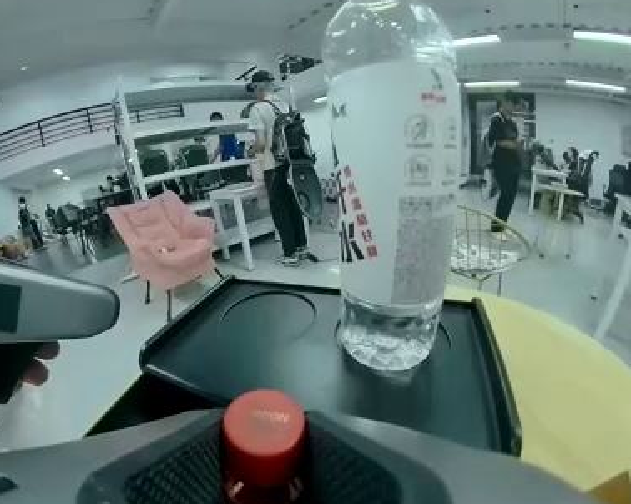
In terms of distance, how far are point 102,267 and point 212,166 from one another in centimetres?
188.9

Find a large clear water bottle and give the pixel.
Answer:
(396,154)

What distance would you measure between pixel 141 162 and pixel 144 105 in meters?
0.808

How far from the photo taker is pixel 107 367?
1.238 meters

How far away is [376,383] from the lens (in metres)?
0.142

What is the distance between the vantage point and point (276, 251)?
281.3 cm

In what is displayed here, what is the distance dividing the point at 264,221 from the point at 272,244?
629mm

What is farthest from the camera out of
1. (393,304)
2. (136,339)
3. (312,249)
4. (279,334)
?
(312,249)

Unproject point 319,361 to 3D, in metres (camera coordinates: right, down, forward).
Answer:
(0.005, 0.072, 0.159)

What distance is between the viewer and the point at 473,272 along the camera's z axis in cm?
101.4

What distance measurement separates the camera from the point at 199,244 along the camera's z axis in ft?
5.975

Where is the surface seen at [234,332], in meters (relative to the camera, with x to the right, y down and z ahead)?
(-0.064, 0.064, 0.186)

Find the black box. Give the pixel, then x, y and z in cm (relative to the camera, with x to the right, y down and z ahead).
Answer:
(274,324), at (-3.2, 5.8, 19.4)

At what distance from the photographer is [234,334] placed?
185mm

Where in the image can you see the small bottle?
[264,469]

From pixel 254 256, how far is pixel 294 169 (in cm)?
111.8

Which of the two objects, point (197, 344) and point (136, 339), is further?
point (136, 339)

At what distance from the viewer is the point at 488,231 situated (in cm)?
299.2

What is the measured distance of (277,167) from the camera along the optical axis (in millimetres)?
2085

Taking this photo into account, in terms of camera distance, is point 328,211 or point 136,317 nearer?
point 136,317
